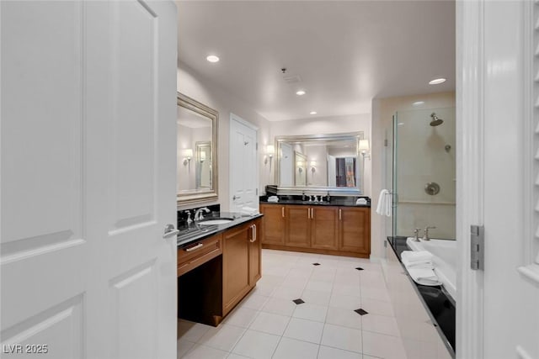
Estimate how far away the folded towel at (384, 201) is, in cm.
322.3
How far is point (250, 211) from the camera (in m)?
3.154
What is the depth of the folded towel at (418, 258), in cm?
172.8
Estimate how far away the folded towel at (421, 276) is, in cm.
152.1
